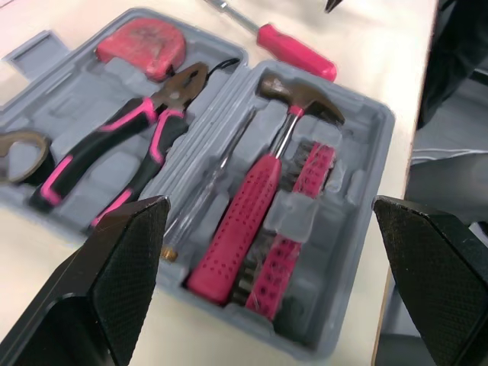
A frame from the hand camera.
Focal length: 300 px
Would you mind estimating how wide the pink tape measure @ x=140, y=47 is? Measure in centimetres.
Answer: 6.2
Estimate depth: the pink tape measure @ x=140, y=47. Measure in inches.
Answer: 9.5
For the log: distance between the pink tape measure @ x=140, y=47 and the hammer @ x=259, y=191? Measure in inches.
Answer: 6.1
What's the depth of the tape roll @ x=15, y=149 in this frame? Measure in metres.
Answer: 0.193
